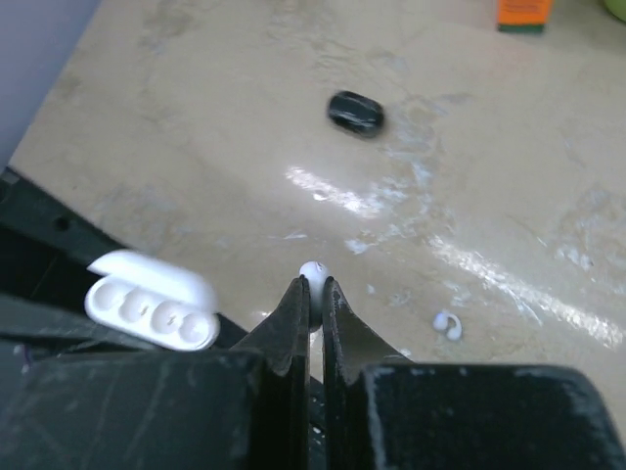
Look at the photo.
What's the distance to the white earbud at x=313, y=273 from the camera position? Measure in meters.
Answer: In this image, the depth of the white earbud at x=313, y=273 is roughly 0.14 meters.
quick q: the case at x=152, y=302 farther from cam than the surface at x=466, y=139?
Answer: No.
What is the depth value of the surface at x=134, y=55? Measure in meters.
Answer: From where the picture was taken, the surface at x=134, y=55 is about 0.55 meters away.
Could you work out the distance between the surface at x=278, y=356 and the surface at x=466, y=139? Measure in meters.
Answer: The surface at x=466, y=139 lies at a distance from the surface at x=278, y=356 of about 0.38 meters.
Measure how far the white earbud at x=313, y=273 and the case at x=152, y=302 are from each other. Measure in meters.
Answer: Between the white earbud at x=313, y=273 and the case at x=152, y=302, the distance is 0.09 meters.
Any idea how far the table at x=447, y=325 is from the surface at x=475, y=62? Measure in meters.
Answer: As the crow flies, the table at x=447, y=325 to the surface at x=475, y=62 is 0.28 meters.
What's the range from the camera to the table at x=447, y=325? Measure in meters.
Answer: The z-distance from the camera to the table at x=447, y=325 is 0.37 meters.
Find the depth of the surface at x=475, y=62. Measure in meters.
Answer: The surface at x=475, y=62 is at a depth of 0.41 meters.
